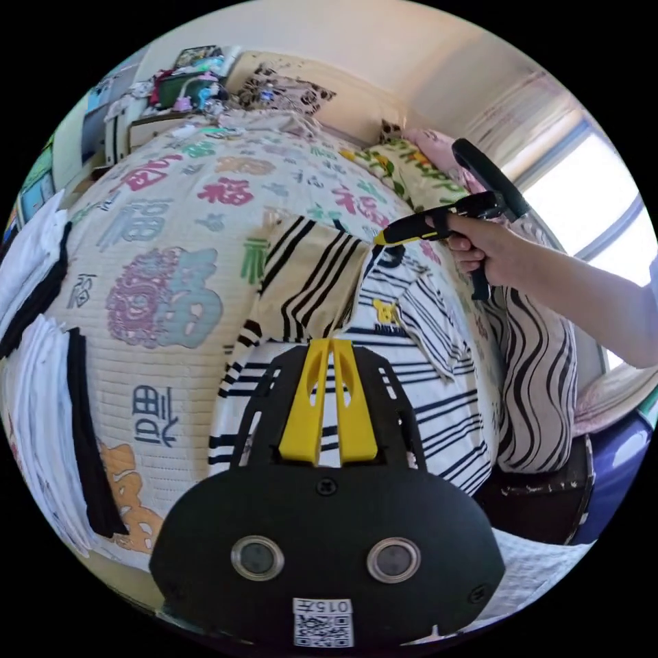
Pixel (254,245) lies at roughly 0.293 meters from the camera.
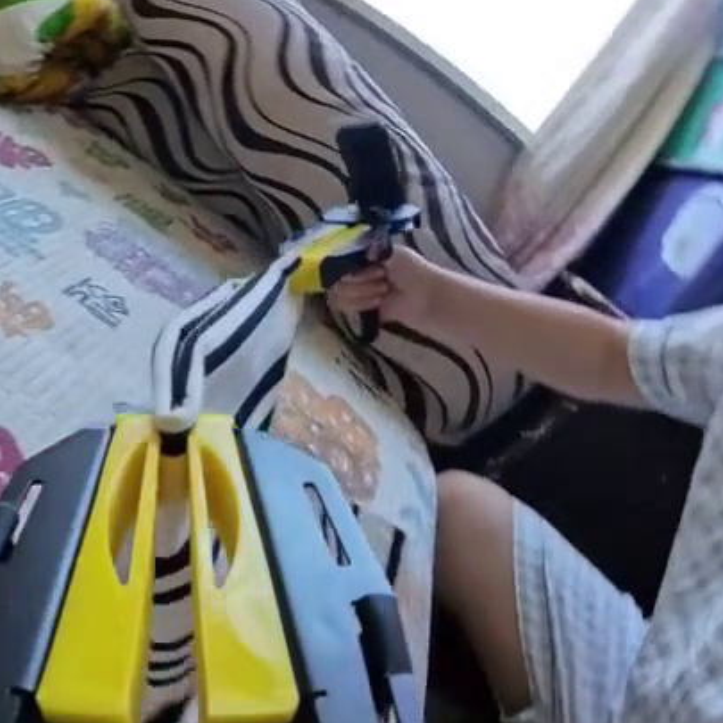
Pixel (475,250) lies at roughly 0.848 meters from the camera.
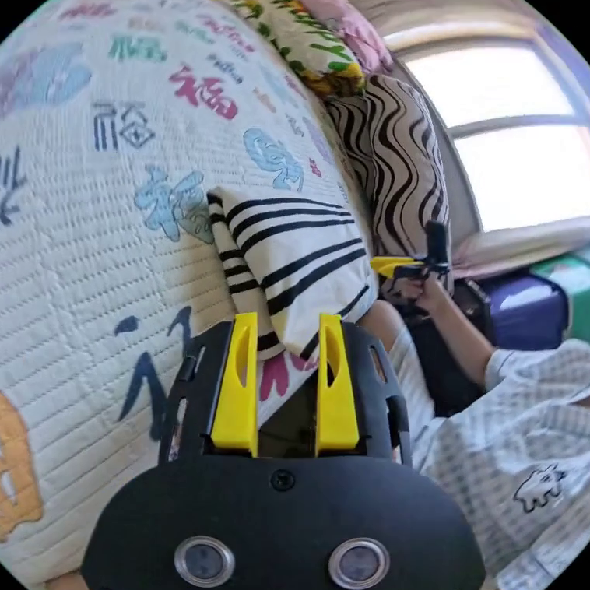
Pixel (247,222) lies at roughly 0.180 meters from the camera.
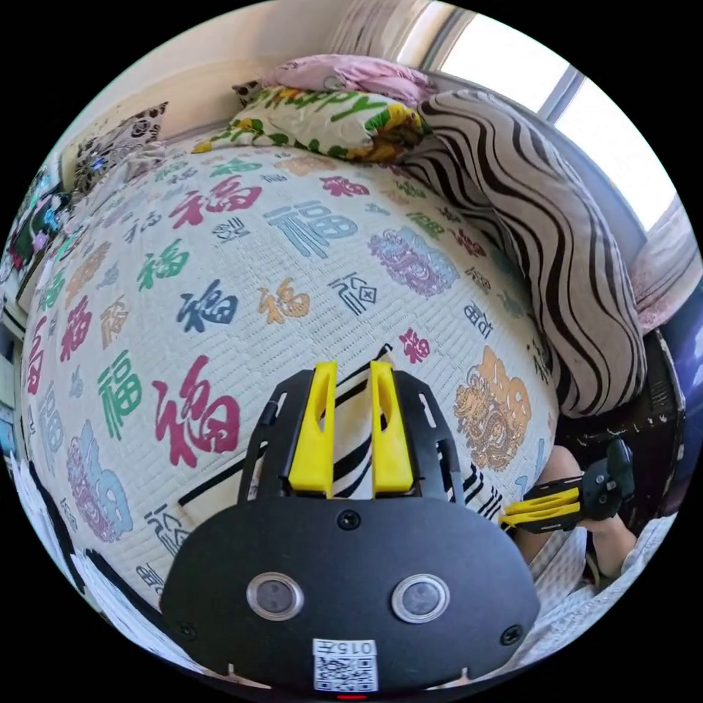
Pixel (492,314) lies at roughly 0.358 meters from the camera.
